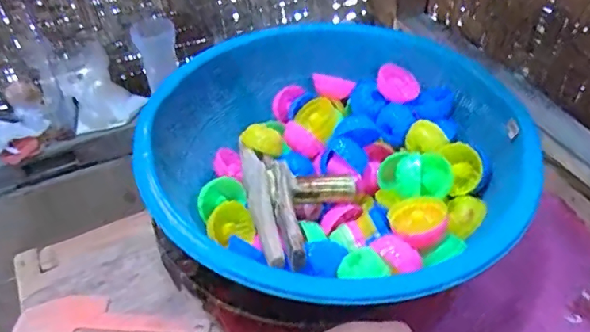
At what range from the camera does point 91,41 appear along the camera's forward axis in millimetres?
914

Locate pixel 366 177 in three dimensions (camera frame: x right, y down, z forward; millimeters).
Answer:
(92, 15, 641)

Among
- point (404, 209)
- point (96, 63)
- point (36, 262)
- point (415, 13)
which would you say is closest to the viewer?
point (404, 209)

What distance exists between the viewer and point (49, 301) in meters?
0.593

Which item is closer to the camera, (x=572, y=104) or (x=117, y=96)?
(x=572, y=104)

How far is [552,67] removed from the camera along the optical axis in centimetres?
86.2

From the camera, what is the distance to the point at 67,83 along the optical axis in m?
0.893

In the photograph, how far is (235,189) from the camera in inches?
22.91

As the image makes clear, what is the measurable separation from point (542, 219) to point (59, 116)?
31.79 inches

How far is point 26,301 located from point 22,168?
379mm

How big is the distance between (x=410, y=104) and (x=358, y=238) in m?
0.209

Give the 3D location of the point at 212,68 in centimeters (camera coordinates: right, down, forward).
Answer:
(-10.8, -12.7, 64.9)

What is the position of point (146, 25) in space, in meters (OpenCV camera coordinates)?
(-0.276, -0.260, 0.924)

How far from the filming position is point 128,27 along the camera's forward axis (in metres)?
0.919

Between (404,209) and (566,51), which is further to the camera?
(566,51)

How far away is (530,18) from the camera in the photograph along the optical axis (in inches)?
33.92

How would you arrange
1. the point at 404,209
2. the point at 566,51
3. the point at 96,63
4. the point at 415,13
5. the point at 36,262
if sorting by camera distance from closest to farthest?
the point at 404,209 < the point at 36,262 < the point at 566,51 < the point at 96,63 < the point at 415,13

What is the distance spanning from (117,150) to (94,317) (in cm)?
43.7

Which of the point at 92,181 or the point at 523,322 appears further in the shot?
the point at 92,181

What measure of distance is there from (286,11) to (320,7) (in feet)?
0.262

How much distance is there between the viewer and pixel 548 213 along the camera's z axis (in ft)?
2.170

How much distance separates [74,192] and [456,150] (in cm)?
75.5

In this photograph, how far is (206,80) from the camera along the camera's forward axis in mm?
651
